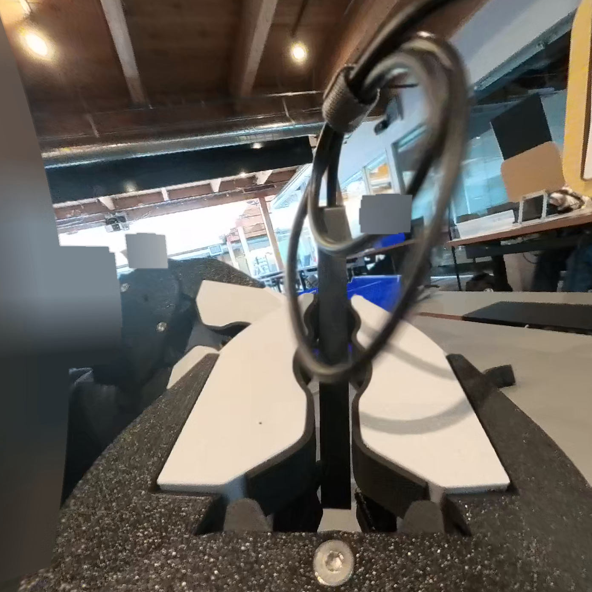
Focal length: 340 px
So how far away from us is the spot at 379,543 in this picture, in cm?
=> 4.6 cm.
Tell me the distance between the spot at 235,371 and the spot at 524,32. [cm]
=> 503.4 cm.
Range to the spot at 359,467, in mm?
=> 68 mm.
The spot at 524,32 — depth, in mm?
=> 3578 mm.
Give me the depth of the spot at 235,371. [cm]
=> 8.9 cm.
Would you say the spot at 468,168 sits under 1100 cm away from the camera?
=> Yes.
